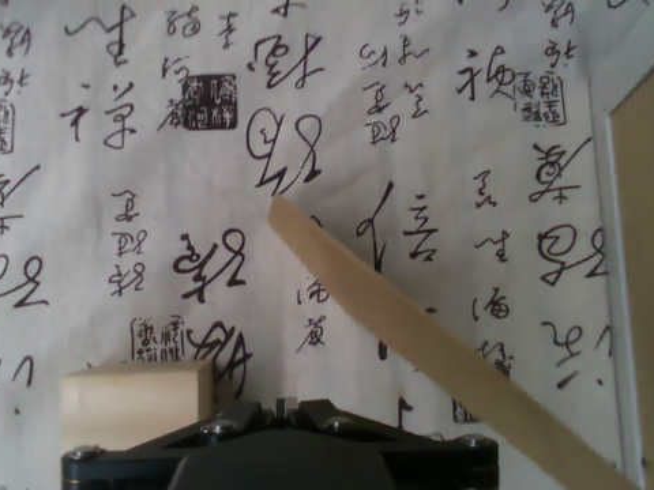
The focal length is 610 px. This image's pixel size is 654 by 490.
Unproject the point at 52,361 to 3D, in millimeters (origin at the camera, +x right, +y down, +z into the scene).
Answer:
(-140, 59, 308)

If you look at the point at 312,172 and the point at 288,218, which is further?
the point at 312,172

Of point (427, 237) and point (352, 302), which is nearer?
point (352, 302)

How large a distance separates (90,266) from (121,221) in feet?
0.09

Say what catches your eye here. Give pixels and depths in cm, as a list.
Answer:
- prop leg (398,327): 27.5 cm

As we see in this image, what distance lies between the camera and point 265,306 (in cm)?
32.1

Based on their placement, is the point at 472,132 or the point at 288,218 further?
the point at 472,132

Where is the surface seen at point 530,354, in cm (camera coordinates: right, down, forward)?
(10.5, 5.7, 32.6)

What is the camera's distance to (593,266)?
13.08 inches

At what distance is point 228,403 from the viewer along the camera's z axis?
313 millimetres

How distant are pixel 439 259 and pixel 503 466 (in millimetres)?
107

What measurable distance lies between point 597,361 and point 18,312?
0.30m

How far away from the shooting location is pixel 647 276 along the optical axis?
29.4 centimetres

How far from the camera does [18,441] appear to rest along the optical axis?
0.30 m

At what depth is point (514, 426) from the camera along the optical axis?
0.24m

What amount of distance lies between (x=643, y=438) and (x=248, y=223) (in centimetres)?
22.2

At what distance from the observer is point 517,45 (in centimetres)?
34.4

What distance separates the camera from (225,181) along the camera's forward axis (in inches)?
12.86
